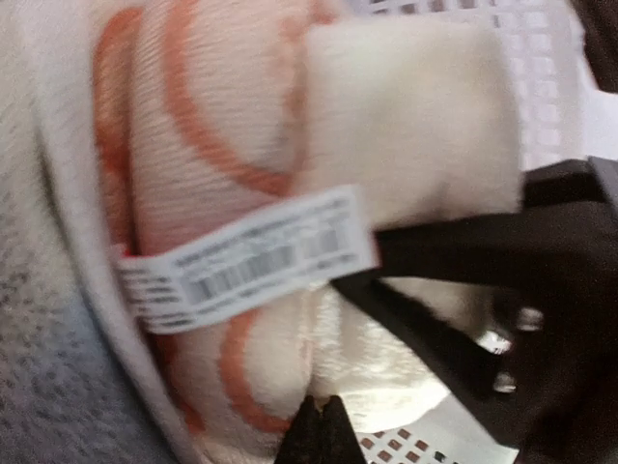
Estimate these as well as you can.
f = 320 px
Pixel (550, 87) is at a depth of 21cm.
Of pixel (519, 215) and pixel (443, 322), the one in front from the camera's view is pixel (519, 215).
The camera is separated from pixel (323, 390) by 9cm.
